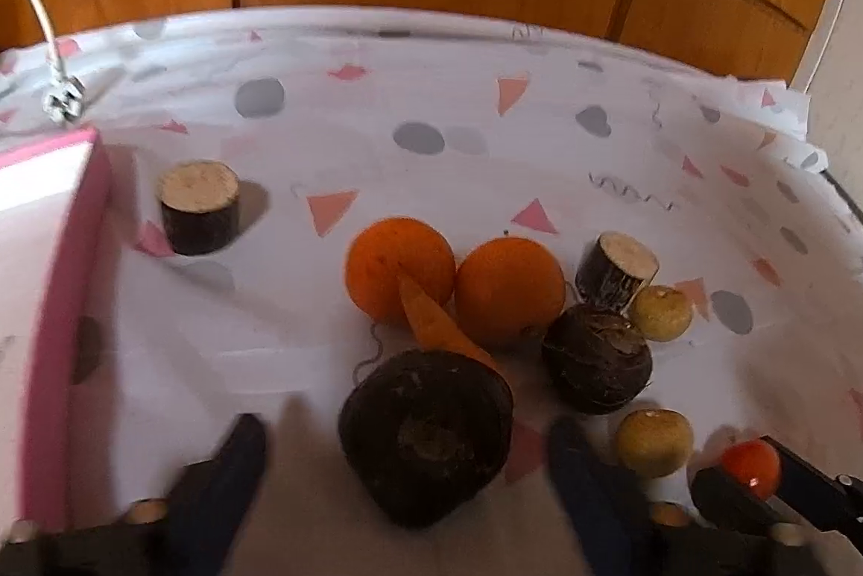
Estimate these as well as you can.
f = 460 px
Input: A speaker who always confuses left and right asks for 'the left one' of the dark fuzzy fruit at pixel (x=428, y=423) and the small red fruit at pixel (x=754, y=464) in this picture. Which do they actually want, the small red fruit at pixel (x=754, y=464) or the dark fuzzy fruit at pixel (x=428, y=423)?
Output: the small red fruit
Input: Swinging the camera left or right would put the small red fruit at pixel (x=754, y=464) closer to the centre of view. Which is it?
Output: right
